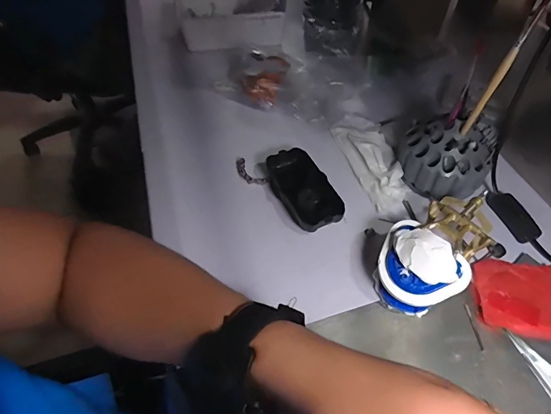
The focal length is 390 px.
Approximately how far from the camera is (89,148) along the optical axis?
1.48 m

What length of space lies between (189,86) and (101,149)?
3.379 feet

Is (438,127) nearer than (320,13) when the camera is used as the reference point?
Yes

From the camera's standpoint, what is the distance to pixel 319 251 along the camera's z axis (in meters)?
0.40

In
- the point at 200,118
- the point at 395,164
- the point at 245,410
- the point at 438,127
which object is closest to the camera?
the point at 245,410

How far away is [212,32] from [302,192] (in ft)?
1.12

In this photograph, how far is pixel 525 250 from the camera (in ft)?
1.30

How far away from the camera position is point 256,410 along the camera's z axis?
0.26 meters

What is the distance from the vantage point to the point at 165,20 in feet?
2.20

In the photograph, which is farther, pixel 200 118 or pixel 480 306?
pixel 200 118

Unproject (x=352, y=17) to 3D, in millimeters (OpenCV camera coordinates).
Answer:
(132, -325, 636)

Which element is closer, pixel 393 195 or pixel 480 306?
pixel 480 306

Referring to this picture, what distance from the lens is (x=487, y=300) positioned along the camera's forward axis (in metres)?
0.36

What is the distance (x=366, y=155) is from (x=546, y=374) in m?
0.28

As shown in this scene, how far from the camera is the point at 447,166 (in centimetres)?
40.6

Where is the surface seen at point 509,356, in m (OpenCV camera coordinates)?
(0.205, 0.130, 0.331)

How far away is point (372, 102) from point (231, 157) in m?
0.23

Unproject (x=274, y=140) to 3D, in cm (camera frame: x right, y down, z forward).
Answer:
(0.0, -8.7, 49.8)

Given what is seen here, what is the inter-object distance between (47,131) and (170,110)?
121.7cm

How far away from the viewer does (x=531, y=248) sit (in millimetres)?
398

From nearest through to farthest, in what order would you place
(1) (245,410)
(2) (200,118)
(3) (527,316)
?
(1) (245,410)
(3) (527,316)
(2) (200,118)

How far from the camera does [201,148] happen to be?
0.49 metres

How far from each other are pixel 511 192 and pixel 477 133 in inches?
3.30
